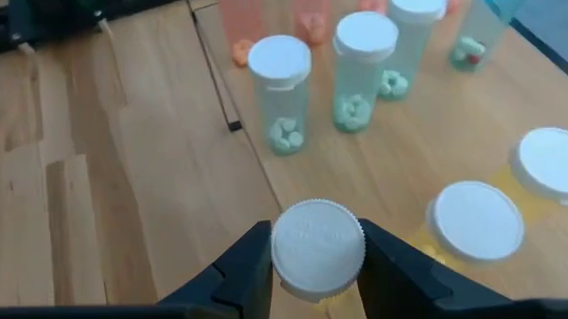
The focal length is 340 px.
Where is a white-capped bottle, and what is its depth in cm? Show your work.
Pixel: (316, 248)
Endpoints: (299, 203), (337, 293)
Span in the image = sqrt((337 - 299)^2 + (293 - 203)^2) = 98 px
Physical span ≈ 2.5 cm
Distance = focal length * physical span / span in the image = 340 * 2.5 / 98 = 8.7 cm
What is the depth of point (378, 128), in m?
0.20
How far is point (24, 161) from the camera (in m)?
0.38
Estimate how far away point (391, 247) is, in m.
0.08
